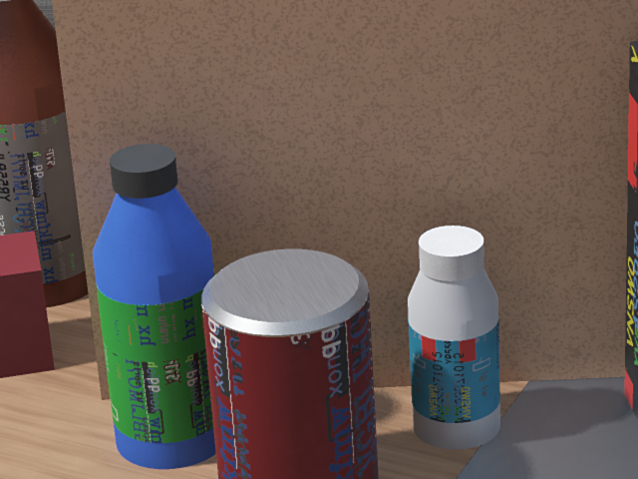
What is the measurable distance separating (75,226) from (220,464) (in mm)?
227

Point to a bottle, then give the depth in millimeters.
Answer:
(454, 342), 963 millimeters

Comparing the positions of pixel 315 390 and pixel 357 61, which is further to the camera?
pixel 357 61

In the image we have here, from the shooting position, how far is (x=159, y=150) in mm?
949

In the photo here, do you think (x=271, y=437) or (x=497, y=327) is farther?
(x=497, y=327)

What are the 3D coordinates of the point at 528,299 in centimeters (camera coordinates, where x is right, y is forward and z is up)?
(10.3, 101.9, -3.0)

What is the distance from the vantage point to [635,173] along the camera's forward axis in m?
0.95

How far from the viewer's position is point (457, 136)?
0.98 meters

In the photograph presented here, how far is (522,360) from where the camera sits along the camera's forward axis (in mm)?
1035

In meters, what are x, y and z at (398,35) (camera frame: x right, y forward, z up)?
(0.036, 0.954, 0.094)

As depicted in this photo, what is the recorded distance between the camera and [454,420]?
3.224ft

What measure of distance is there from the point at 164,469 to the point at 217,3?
0.22m

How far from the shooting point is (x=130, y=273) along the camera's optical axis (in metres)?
0.94

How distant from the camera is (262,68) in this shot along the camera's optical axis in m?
0.96

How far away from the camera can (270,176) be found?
38.90 inches

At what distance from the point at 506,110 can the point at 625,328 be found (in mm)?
134

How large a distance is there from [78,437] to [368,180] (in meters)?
0.19
